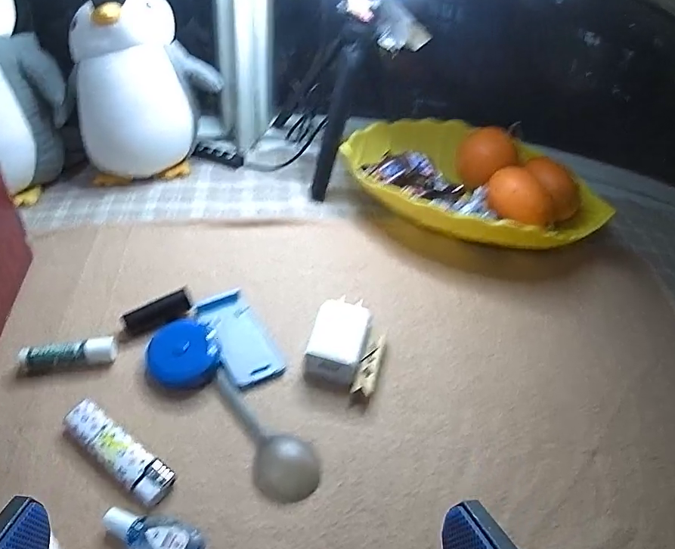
[INFO] proximity winner pixel column 450, row 547 vs pixel column 314, row 266: pixel column 450, row 547
[INFO] pixel column 132, row 195 distance to camera (cm): 44.5
[INFO] d(pixel column 51, row 82, pixel column 132, row 195) (cm): 15.7
